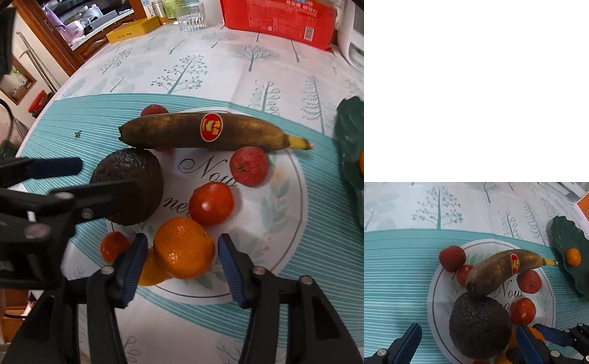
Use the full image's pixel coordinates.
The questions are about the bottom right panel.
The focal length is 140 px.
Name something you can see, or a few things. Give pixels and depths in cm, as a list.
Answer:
- brown banana [502, 268]: 13.9 cm
- white plate [544, 307]: 19.6 cm
- lychee [452, 257]: 15.1 cm
- dark green leaf plate [575, 246]: 29.2 cm
- dark avocado [479, 327]: 10.3 cm

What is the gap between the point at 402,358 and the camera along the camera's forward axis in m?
0.06

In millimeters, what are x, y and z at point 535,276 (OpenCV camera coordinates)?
(81, 4, 175)

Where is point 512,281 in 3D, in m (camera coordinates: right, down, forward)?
(0.053, 0.011, 0.195)

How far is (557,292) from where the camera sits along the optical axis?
0.22 metres

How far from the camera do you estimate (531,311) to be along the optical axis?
0.16 m

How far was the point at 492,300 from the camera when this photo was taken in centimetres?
12.5

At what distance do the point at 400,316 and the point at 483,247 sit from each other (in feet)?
0.49

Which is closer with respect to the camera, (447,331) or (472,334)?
(472,334)

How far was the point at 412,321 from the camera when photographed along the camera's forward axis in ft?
0.45

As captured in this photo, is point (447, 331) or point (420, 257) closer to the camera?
point (447, 331)

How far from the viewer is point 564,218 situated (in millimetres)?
294

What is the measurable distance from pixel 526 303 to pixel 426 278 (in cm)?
12.9

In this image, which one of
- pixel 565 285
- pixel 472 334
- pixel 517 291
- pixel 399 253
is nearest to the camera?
pixel 472 334

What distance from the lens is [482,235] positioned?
0.21 meters

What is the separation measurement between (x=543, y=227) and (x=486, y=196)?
14.7cm

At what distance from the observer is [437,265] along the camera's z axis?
0.17 m

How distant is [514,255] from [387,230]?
187 millimetres
